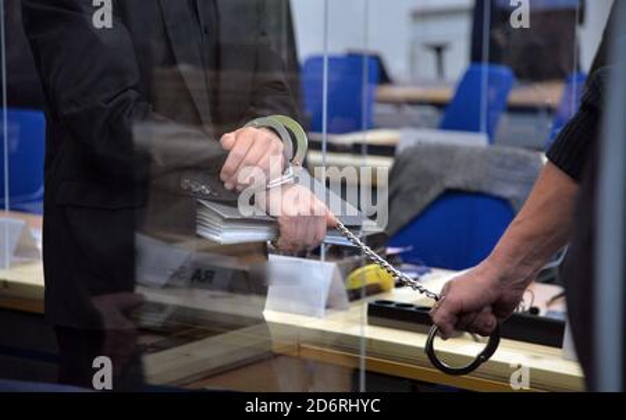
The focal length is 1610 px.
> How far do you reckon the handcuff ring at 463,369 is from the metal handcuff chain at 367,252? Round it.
0.2 meters
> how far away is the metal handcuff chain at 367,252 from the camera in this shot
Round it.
2.3 meters
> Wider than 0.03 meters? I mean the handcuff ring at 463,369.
yes
